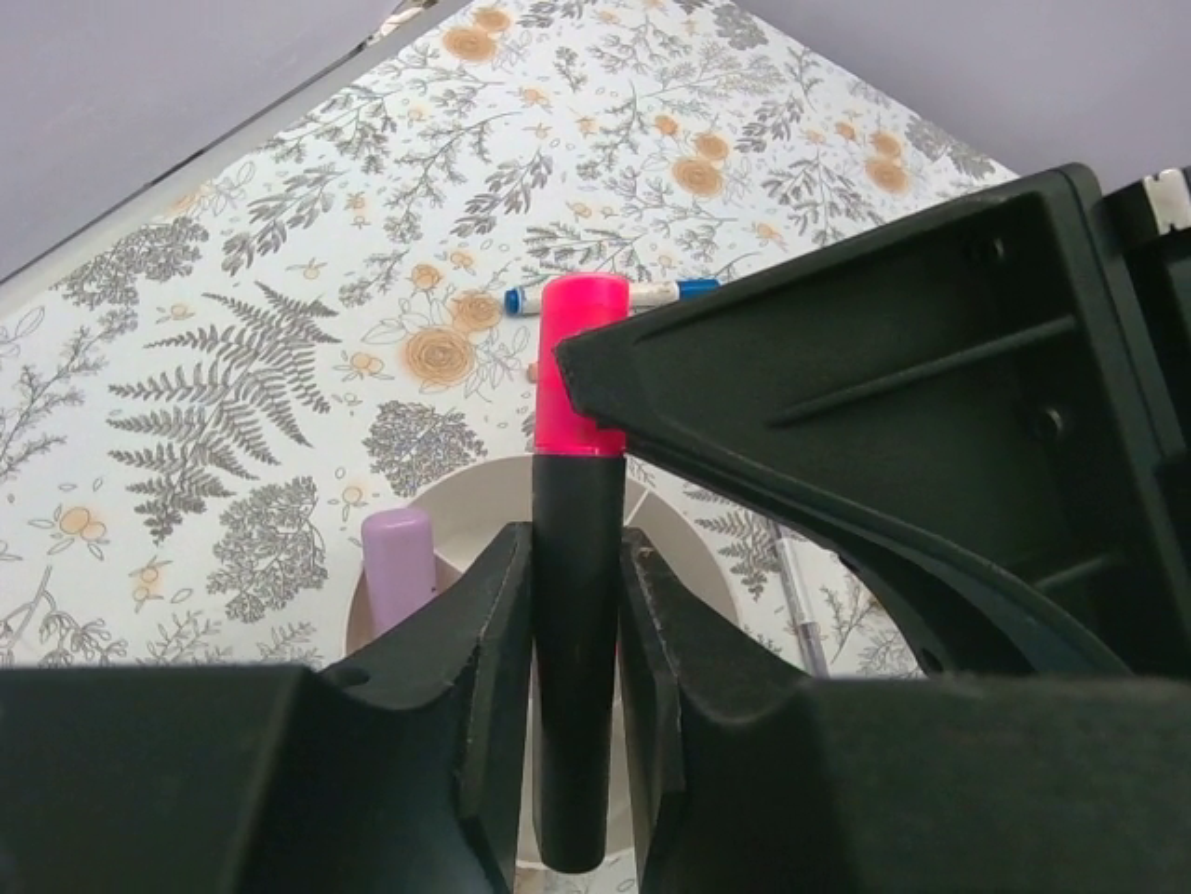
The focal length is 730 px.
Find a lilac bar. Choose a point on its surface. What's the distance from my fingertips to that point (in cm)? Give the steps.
Where the fingertips would meet: pixel (574, 542), depth ≈ 14.9 cm
Lilac bar: pixel (399, 541), depth ≈ 24.5 cm
Ahead = object depth − fingertip depth = 24.5 − 14.9 = 9.6 cm
Right of the fingertips ≈ -6.0 cm
Down from the fingertips ≈ 1.1 cm
Distance = √(ahead² + right² + down²) = √(9.6² + (-6.0)² + 1.1²) = 11.4 cm
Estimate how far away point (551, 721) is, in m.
0.132
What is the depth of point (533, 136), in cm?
52.3
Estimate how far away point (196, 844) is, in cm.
2.9
